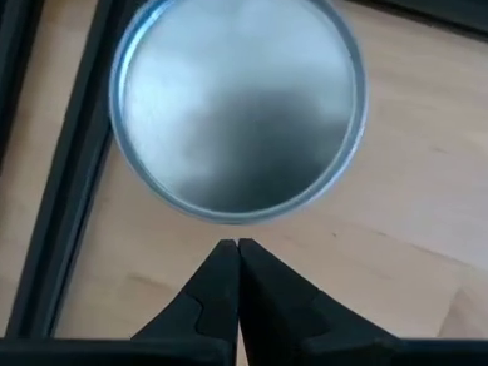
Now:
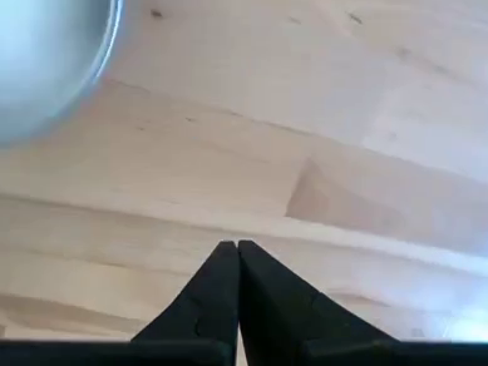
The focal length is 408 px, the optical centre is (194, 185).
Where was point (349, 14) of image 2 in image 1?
out of view
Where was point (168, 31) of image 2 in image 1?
hidden
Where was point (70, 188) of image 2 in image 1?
hidden
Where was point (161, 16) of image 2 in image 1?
hidden
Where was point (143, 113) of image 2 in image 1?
[293, 225]
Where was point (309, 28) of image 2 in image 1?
[462, 159]
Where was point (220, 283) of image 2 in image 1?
on the gripper
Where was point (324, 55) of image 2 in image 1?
[479, 186]
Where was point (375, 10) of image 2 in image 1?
out of view
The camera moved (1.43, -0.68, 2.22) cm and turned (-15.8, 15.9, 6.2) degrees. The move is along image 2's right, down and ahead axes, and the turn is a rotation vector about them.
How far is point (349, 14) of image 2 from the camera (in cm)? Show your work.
Match in image 1: out of view, so can't triangulate
Estimated depth ≈ 18.7 cm
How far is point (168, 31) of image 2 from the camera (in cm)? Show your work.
Match in image 1: hidden, so can't triangulate
Estimated depth ≈ 17.6 cm
